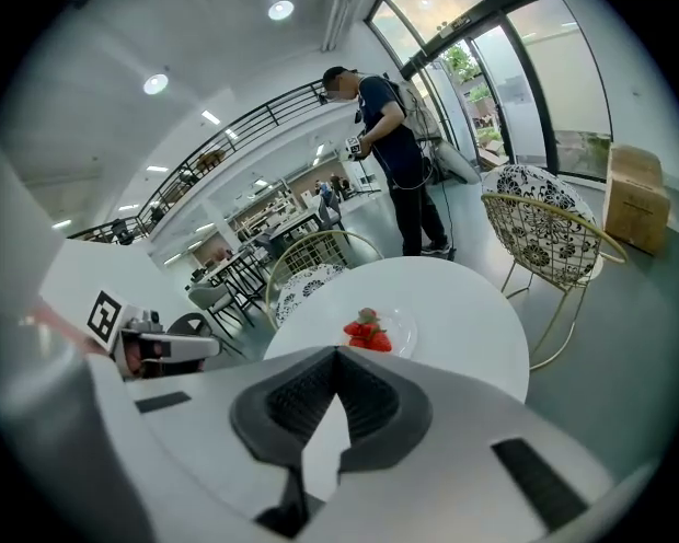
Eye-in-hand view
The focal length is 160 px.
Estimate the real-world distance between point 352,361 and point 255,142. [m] 4.390
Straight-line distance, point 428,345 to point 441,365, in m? 0.038
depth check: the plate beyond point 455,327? yes
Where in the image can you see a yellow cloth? no yellow cloth in view
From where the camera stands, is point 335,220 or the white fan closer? not in the image
